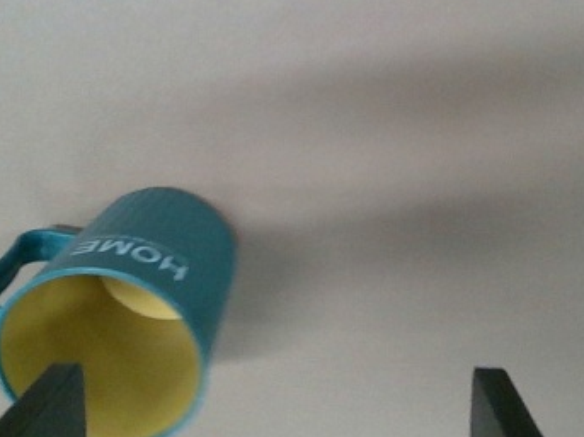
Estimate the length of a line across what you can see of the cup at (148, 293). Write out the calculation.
True size ≈ 11.7 cm
Opposite edges: (13, 398), (230, 231)
Apparent size = √((230 - 13)² + (398 - 231)²) = 274 px
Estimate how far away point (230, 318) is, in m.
0.35
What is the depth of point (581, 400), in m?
0.36
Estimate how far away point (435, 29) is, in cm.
30.5
